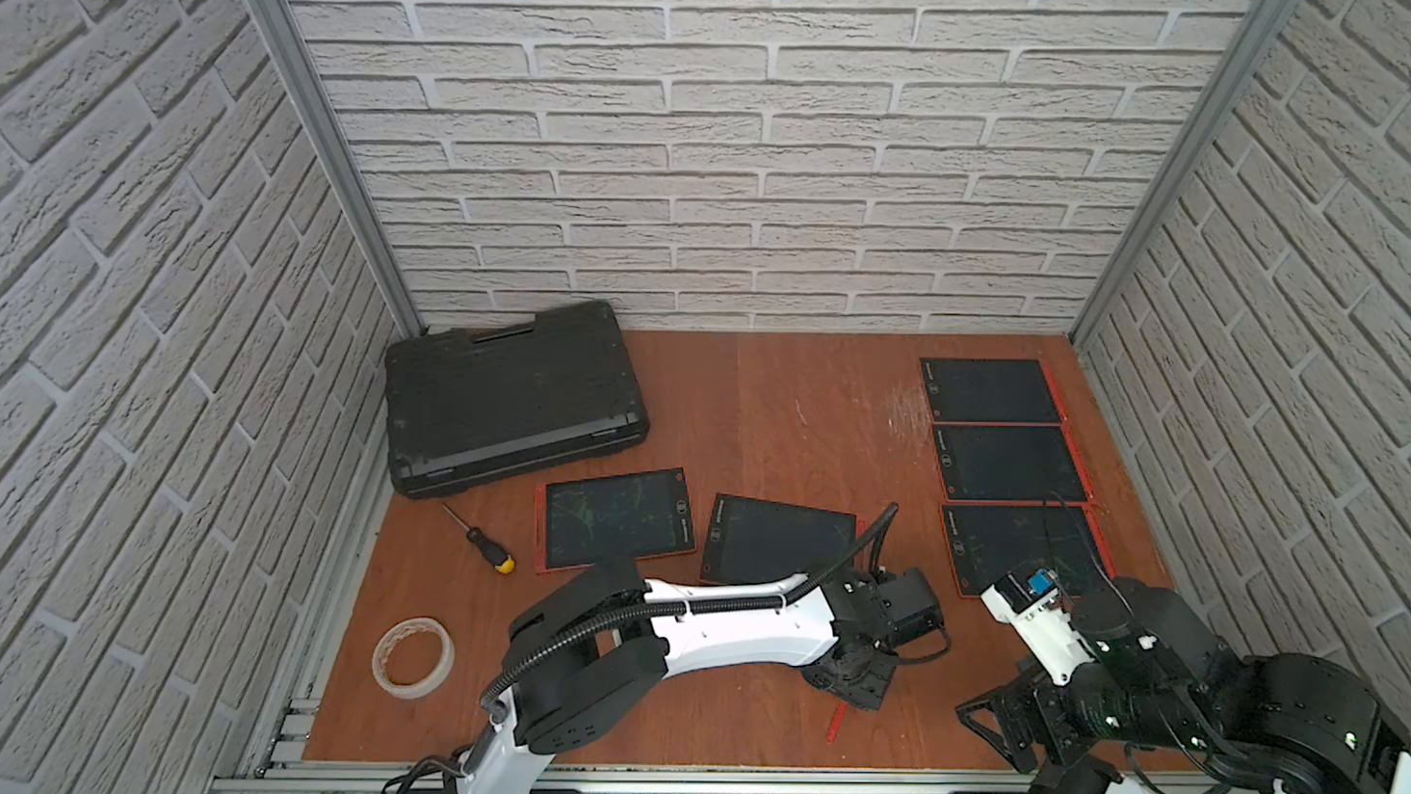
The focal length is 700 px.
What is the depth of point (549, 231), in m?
1.11
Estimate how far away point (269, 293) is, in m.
0.86
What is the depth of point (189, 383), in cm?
72.5
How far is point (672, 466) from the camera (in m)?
1.06
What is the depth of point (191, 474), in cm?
73.0
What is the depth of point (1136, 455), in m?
1.12
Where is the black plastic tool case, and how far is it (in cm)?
(560, 384), 107.8 cm
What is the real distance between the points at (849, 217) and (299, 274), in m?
0.79
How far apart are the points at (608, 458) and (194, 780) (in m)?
0.60
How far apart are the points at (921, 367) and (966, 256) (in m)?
0.20
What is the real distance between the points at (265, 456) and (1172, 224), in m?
1.29
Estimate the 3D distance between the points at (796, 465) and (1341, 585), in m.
0.64
